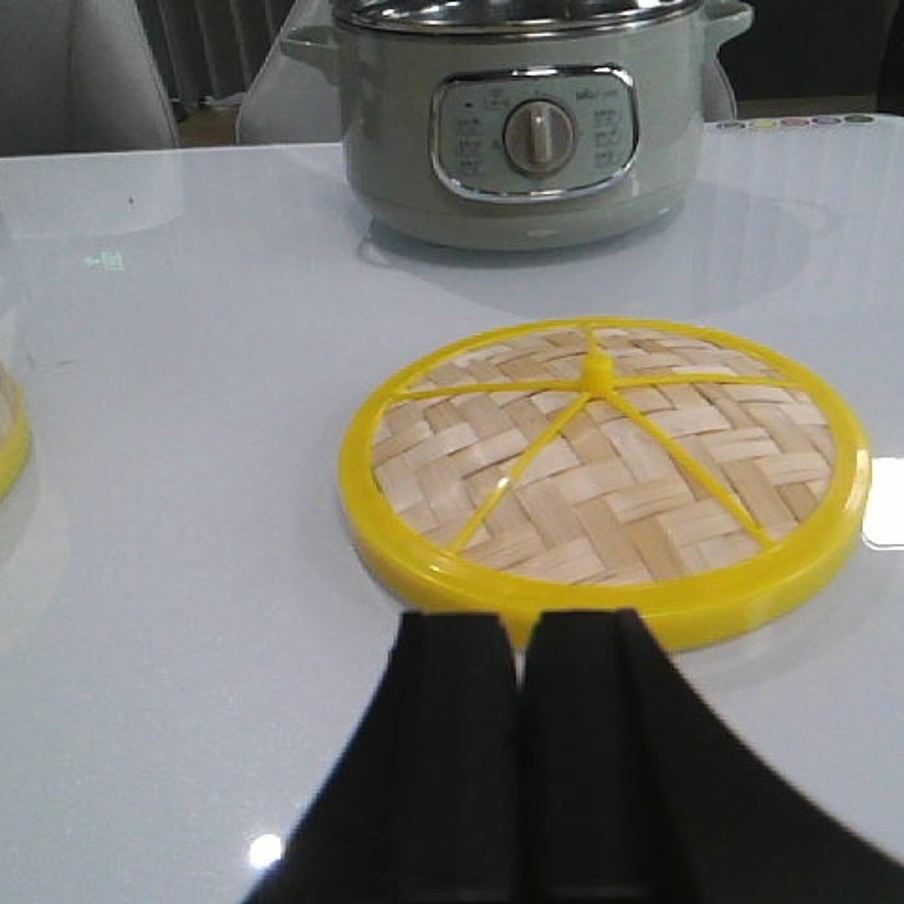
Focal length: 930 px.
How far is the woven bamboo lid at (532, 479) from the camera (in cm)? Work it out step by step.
Actual span ≈ 20.8 cm
Opposite edges: (341, 475), (866, 488)
Apparent span = sqrt((866 - 341)^2 + (488 - 475)^2) = 525 px
Distance = focal length * actual span / apparent span = 930 * 20.8 / 525 = 36.8 cm
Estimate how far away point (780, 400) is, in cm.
39.8
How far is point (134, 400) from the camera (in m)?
0.477
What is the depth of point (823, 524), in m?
0.340
